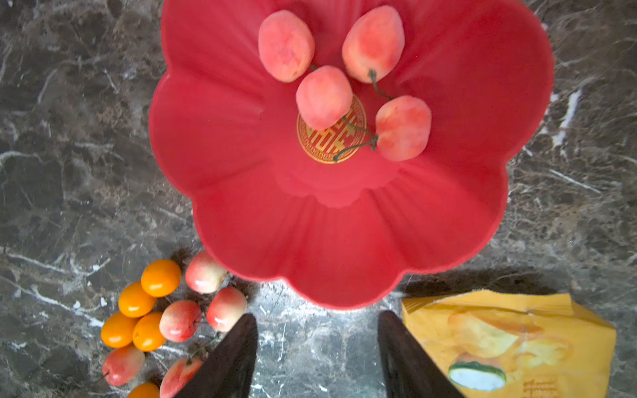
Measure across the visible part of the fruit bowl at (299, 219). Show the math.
True size ~ 24.0 cm
Edges: (154, 154), (514, 154)
Apparent size = 514 - 154 = 360 px
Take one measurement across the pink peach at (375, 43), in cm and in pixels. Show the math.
True size ~ 3.8 cm
Edges: (349, 30), (400, 56)
Apparent size = sqrt((400 - 349)**2 + (56 - 30)**2) = 57 px
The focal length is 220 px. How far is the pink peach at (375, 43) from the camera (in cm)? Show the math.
Depth = focal length * true size / apparent size = 220 * 3.8 / 57 = 14.7 cm
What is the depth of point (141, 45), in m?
0.211
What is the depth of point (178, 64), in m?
0.158
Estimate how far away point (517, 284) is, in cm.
19.0
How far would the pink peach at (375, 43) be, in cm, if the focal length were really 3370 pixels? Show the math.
Depth = focal length * true size / apparent size = 3370 * 3.8 / 57 = 224.7 cm
